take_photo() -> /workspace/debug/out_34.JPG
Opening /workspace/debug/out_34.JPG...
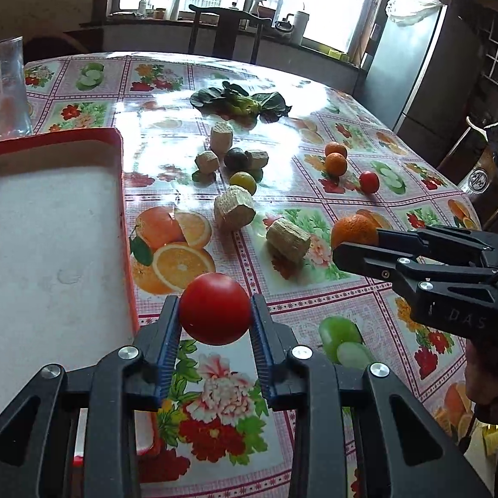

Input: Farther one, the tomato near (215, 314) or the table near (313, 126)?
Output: table
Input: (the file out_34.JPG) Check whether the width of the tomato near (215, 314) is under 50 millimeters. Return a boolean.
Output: True
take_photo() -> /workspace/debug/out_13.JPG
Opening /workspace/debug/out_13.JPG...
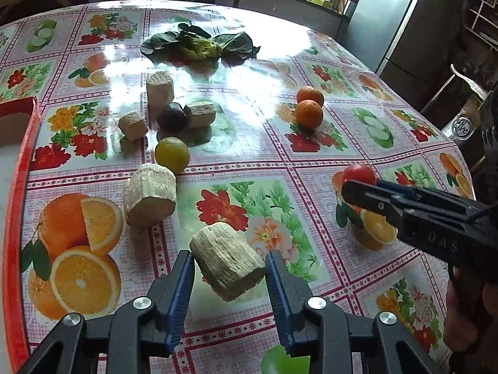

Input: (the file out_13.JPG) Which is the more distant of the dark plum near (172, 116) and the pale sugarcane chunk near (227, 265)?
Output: dark plum
